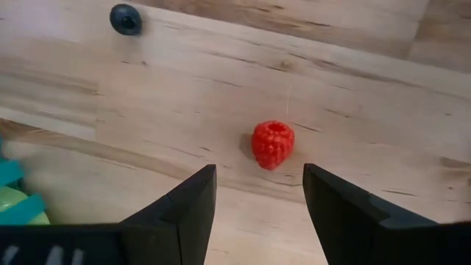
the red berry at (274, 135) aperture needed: 2 cm
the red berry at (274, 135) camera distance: 12 cm
